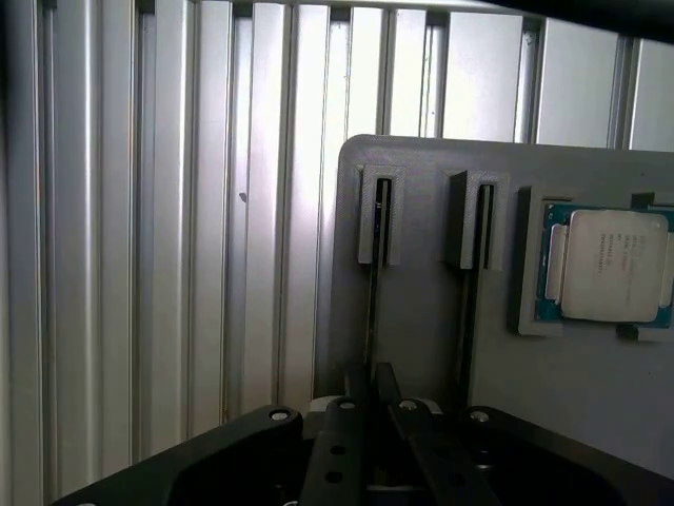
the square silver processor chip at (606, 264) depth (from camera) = 16cm.
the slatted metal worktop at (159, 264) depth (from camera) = 18cm.
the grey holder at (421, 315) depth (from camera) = 17cm.
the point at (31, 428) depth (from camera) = 18cm.
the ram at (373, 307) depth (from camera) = 17cm.
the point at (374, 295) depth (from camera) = 17cm.
